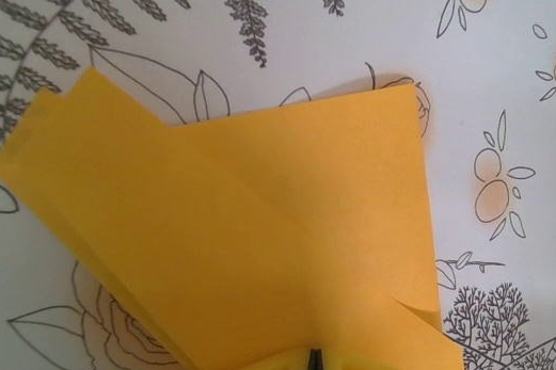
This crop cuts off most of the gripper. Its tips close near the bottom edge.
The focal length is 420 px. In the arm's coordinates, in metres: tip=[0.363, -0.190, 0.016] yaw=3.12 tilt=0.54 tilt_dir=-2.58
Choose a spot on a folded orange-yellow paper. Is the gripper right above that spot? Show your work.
Folded orange-yellow paper: pixel (284, 225)
Where the gripper would land: (312, 362)
Error right in the picture ≈ -0.008 m
Error up in the picture ≈ 0.034 m
Picture right, in the arm's axes = (cos(yaw), sin(yaw)) = (cos(3.12), sin(3.12)) = (-1.000, 0.022)
Picture up, in the arm's axes = (-sin(yaw), cos(yaw)) = (-0.022, -1.000)
Move = error right × picture right + error up × picture up = -0.008 × (-1.000, 0.022) + 0.034 × (-0.022, -1.000) = (0.007, -0.034) m
New position = tip + move = (0.363, -0.190) + (0.007, -0.034) = (0.370, -0.224) m
Distance to move = √(0.007² + (-0.034)²) = 0.035 m
Lined up (within 0.02 m)? 0.035 ≥ 0.02, so no
